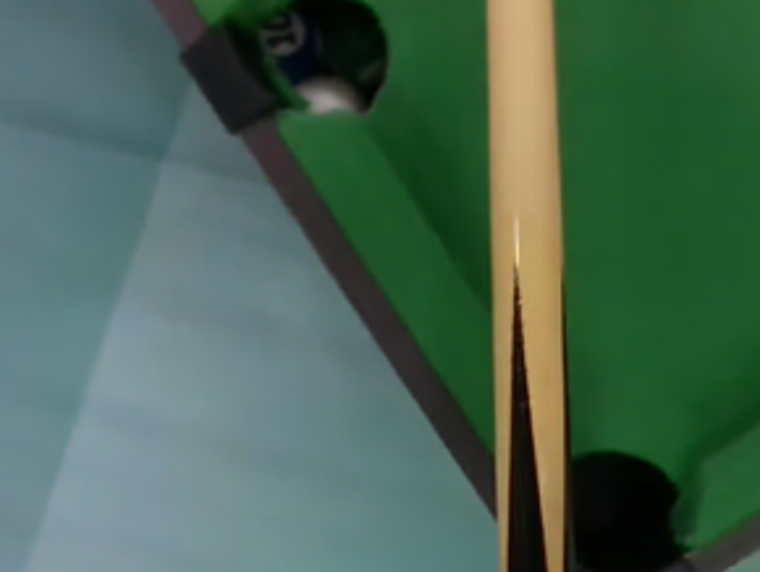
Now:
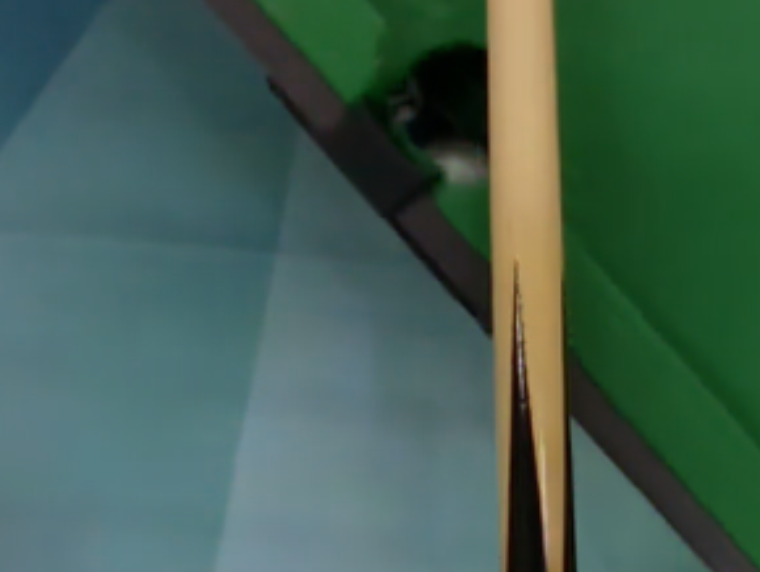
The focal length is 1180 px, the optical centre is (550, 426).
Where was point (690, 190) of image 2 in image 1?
hidden
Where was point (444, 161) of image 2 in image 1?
[313, 95]
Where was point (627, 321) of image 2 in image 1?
[434, 257]
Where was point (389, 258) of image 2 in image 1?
[267, 183]
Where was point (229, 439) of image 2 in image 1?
[97, 326]
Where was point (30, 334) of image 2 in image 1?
out of view
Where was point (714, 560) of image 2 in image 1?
[482, 485]
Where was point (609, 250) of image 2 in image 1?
[438, 195]
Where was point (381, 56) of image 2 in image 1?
out of view
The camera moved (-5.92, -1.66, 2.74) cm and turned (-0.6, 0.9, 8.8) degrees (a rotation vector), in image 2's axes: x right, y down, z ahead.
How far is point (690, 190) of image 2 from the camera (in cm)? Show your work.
Match in image 1: hidden, so can't triangulate
Depth by eye ~ 29.1 cm
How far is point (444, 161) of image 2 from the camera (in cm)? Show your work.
Match in image 1: (313, 95)
Lens distortion: small
Without the rotation = (313, 95) rotated by (0.6, -0.9, -8.8) degrees = (244, 122)
Disparity in x = 244 - 444 = -200 px
Pixels from centre = 244 - 550 = -306 px
Depth = (focal length * move right - pixels from centre * move ahead) / disparity = (1180 * (-5.92) - (-306) * 2.74) / (-200) = (-6985.6 - (-838.44)) / (-200) = -6147.16 / (-200) = 30.7 cm
